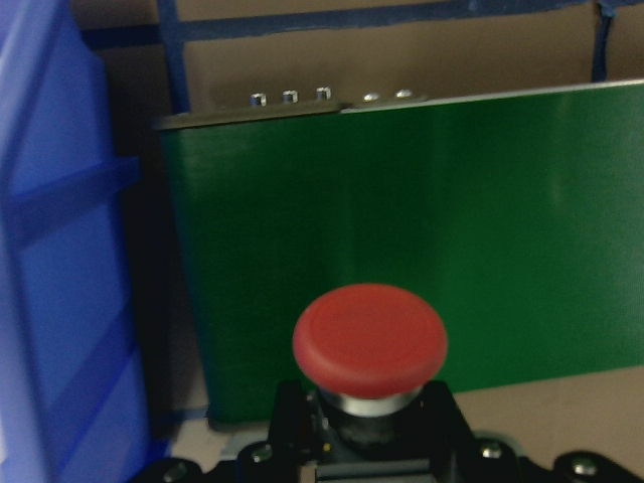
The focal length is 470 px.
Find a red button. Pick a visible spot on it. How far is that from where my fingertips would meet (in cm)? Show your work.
Where the fingertips would meet: pixel (360, 410), depth ≈ 16.0 cm
Red button: pixel (369, 341), depth ≈ 13.1 cm
Forward = object depth − fingertip depth = 13.1 − 16.0 = -2.9 cm
Right of the fingertips ≈ 0.0 cm
Down from the fingertips ≈ -3.0 cm
Total distance = √(forward² + right² + down²) = √((-2.9)² + 0.0² + (-3.0)²) = 4.2 cm
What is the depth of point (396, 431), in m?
0.123
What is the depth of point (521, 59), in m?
0.268
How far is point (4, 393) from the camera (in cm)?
15.3
